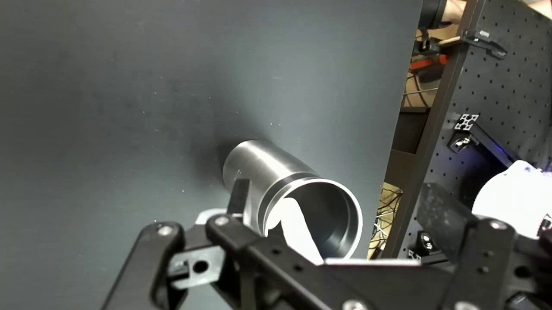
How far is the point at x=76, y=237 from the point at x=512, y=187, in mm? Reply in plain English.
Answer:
Measured point to point, the point at x=76, y=237 and the point at x=512, y=187 are 694 millimetres apart.
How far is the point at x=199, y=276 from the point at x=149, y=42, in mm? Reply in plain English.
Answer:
Measured point to point, the point at x=199, y=276 and the point at x=149, y=42 are 371 millimetres apart.
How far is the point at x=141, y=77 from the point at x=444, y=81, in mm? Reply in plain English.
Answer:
Measured point to point, the point at x=141, y=77 and the point at x=444, y=81 are 496 millimetres apart.
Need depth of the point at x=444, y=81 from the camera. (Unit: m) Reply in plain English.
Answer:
Measured from the camera, the point at x=444, y=81 is 0.56 metres away.
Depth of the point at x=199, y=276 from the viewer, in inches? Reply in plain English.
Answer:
Seen from the camera, the point at x=199, y=276 lies at a depth of 4 inches.
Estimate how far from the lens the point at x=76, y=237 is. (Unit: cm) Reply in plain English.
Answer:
In camera coordinates, the point at x=76, y=237 has a depth of 42 centimetres.
